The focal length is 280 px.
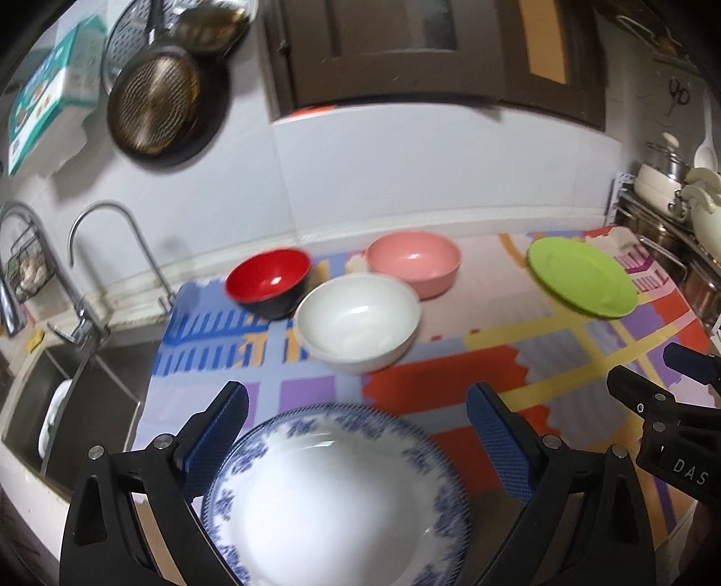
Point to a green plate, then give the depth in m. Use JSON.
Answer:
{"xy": [581, 277], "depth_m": 0.351}

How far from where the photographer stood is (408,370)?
28.1 cm

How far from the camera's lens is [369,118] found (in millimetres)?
337

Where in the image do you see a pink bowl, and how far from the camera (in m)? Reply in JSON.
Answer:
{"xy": [412, 262], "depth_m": 0.399}

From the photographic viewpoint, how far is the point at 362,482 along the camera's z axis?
19.8 cm

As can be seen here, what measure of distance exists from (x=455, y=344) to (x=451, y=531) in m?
0.20

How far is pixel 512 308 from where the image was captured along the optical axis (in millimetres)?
329

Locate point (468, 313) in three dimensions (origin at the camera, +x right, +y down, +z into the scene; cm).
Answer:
(14.1, 0.9, 33.3)

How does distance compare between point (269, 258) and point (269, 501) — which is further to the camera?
point (269, 258)

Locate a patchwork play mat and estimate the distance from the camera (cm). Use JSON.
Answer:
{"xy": [563, 334], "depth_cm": 28.0}

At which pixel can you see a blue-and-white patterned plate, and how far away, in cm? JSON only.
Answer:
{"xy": [334, 496], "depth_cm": 19.0}

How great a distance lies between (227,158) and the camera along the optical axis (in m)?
0.35

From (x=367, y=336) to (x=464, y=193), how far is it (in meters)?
0.30

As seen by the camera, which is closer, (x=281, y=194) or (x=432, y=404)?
(x=432, y=404)

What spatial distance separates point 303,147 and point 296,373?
1.030 feet

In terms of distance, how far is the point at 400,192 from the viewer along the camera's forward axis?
418 millimetres

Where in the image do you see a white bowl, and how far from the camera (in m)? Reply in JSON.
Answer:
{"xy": [358, 318], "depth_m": 0.330}

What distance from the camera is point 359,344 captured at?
1.044 ft

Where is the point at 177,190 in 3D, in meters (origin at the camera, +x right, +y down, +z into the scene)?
(-0.297, -0.192, 0.358)

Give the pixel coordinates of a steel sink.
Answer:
(68,406)

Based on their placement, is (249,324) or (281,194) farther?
(281,194)

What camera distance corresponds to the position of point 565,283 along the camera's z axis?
0.34m

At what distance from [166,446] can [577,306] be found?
0.43m
